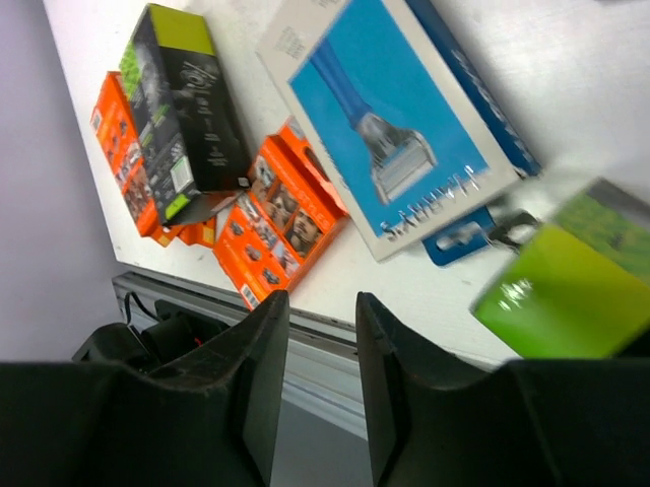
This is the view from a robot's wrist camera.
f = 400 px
Looking at this photo, what's the depth of the spot at pixel (137, 53), in mm? Tell me briefly. The spot at pixel (137, 53) lies at roughly 377 millimetres from the camera.
Looking at this photo, what's the depth of the spot at pixel (490, 387), in mm? Tell me briefly. The spot at pixel (490, 387) lies at roughly 34 millimetres from the camera.
Looking at this photo, what's the depth of the spot at pixel (95, 274), in mm? Tell me briefly. The spot at pixel (95, 274) lies at roughly 768 millimetres from the camera.
